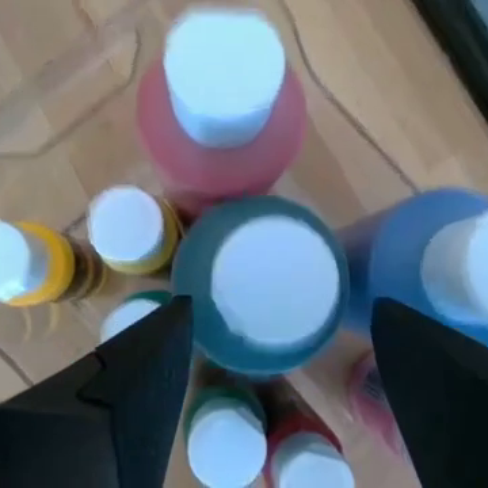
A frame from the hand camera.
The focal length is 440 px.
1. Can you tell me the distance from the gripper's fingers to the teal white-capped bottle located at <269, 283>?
0.009 m
